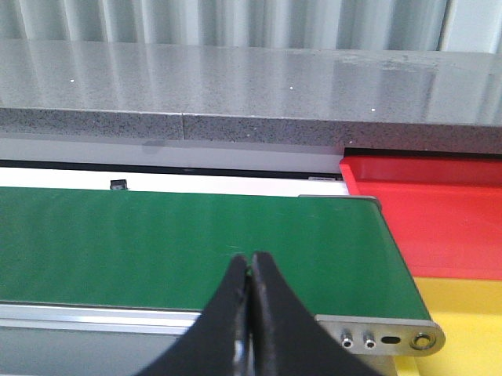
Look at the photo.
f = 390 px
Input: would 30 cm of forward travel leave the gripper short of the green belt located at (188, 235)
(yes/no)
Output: No.
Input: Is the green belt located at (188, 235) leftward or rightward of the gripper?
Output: Left.
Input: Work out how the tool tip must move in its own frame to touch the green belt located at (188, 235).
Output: 5.4 cm left, 8.5 cm down and 18.5 cm forward.
